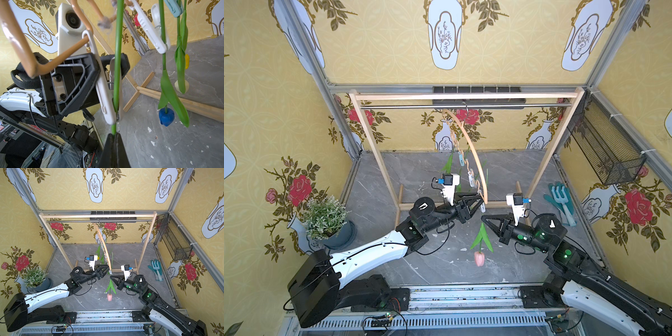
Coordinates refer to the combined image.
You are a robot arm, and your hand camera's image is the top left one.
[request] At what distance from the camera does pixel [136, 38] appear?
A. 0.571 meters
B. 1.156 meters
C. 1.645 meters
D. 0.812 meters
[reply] D. 0.812 meters
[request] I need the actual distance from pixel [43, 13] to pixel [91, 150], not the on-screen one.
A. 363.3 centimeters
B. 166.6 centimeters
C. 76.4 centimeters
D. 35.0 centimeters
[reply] C. 76.4 centimeters
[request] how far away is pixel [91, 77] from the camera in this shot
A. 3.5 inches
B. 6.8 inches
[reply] A. 3.5 inches
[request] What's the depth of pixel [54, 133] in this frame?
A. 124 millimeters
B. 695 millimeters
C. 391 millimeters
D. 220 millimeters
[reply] C. 391 millimeters
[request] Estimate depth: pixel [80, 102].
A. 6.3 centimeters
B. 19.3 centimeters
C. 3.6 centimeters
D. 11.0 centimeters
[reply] D. 11.0 centimeters
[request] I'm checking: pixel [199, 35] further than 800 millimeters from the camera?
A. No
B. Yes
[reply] A. No
